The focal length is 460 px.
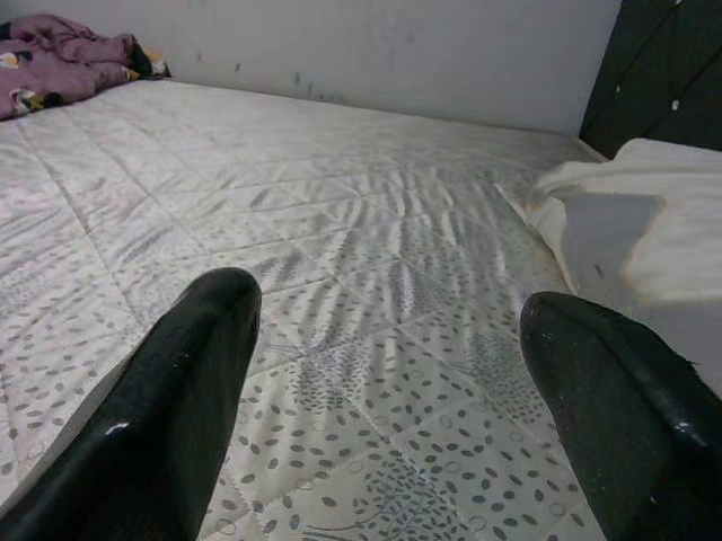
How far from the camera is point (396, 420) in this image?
333 mm

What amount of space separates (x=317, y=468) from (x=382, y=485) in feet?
0.14

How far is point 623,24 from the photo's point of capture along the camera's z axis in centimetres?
115.2

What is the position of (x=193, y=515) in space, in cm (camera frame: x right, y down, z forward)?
(-2.7, 3.9, 7.1)

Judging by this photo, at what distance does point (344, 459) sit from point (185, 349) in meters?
0.26

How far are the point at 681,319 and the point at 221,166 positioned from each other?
2.232ft

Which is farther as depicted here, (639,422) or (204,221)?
(204,221)

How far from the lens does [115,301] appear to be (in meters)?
0.42

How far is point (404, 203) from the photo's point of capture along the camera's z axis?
2.363 feet

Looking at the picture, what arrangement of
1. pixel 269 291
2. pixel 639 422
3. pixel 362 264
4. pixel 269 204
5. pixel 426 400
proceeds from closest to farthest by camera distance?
pixel 639 422 → pixel 426 400 → pixel 269 291 → pixel 362 264 → pixel 269 204

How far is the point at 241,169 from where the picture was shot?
77.3cm

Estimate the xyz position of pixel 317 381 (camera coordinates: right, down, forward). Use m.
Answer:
(-0.036, 0.089, 0.358)

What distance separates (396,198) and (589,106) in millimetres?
864

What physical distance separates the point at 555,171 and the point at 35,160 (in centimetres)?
78.5

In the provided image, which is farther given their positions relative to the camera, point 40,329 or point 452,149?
point 452,149

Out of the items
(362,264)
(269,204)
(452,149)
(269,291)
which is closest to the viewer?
(269,291)

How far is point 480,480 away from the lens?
29.8 centimetres

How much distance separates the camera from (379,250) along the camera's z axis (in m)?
0.57

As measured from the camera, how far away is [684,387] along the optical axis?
0.06 meters

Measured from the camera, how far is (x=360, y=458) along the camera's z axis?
30.2cm

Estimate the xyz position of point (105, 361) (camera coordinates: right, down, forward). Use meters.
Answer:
(-0.198, 0.072, 0.349)

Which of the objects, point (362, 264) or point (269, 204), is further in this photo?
point (269, 204)

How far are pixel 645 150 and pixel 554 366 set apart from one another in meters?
0.60
